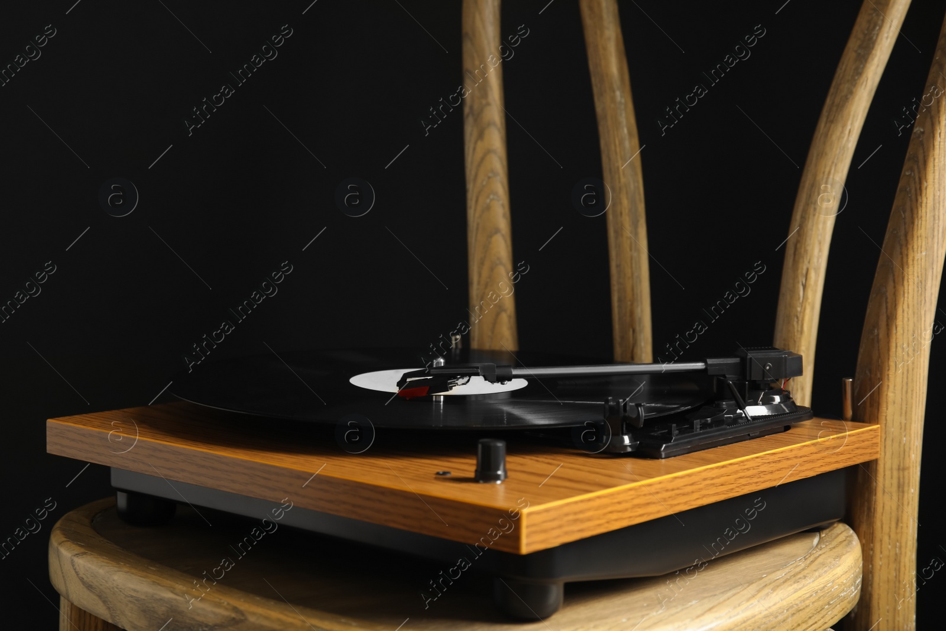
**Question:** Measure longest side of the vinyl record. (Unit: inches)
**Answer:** around 12.5 inches

